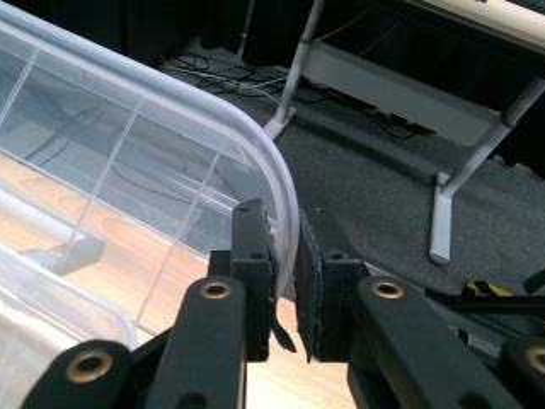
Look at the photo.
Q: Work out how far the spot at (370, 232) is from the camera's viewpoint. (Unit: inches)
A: That's 53.8 in.
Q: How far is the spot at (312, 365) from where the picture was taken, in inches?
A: About 11.7 in from the camera.
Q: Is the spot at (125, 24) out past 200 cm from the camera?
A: No.
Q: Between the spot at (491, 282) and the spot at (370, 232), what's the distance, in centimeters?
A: About 45.5 cm.
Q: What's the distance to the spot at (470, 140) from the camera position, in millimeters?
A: 1421 mm, roughly.
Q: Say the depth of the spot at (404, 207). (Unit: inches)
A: It's roughly 59.2 in from the lens.
